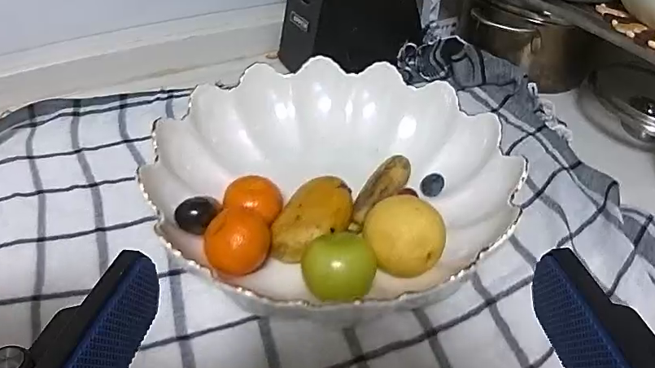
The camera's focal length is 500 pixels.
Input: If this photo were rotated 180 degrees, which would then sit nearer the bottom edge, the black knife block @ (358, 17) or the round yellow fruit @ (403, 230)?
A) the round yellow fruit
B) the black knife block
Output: B
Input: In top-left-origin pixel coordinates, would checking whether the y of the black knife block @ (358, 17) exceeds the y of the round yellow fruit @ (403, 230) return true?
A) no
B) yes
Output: A
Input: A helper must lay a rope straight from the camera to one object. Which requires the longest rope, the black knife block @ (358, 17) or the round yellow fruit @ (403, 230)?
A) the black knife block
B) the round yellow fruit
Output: A
